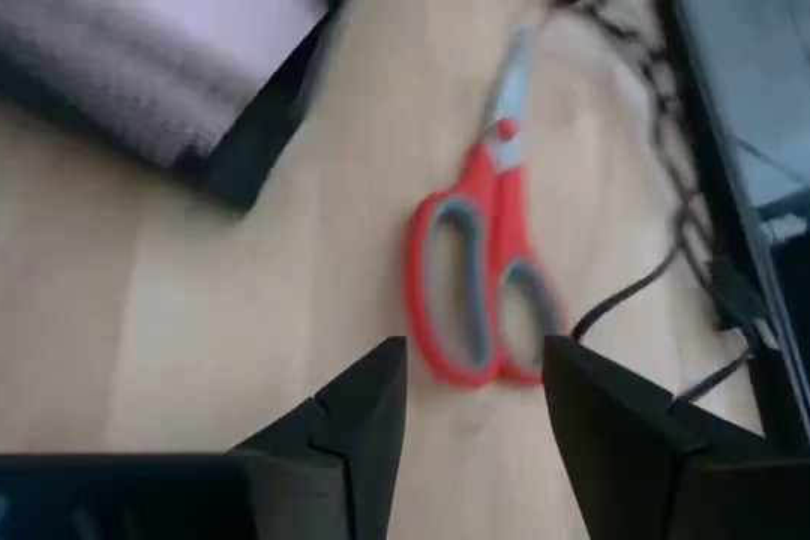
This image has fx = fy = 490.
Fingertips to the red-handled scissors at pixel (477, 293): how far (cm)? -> 6.6 centimeters
